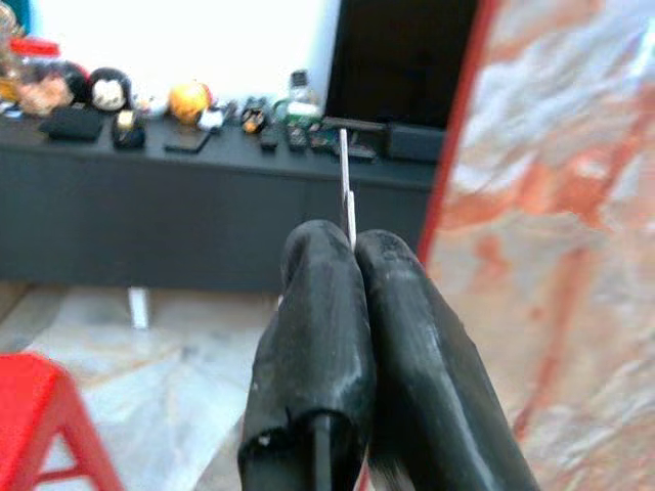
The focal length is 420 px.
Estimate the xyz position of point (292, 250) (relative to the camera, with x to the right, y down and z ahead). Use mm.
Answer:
(-7, 2, 86)

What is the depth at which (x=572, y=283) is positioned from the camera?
0.319 m

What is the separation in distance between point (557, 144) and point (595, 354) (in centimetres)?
21.1

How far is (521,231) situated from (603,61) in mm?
114

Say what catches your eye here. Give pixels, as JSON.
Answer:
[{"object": "thin silver key", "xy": [346, 194]}]

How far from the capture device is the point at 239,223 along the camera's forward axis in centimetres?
92.3

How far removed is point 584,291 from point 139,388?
993mm

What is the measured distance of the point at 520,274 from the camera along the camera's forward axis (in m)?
0.308

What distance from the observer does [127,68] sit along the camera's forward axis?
1.101 meters

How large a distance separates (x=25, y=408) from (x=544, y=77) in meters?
0.582

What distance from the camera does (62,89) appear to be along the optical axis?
38.58 inches

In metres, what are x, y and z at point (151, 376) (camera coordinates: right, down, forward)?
(-0.430, 0.346, 1.032)

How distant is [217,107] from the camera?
3.445 ft

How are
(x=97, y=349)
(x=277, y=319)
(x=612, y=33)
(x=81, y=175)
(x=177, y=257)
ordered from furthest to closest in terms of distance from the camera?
1. (x=97, y=349)
2. (x=177, y=257)
3. (x=81, y=175)
4. (x=612, y=33)
5. (x=277, y=319)

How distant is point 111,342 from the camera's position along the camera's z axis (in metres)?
1.106

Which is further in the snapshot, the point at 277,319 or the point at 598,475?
the point at 598,475

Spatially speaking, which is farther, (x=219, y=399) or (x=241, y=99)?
(x=241, y=99)

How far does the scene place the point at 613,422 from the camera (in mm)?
413
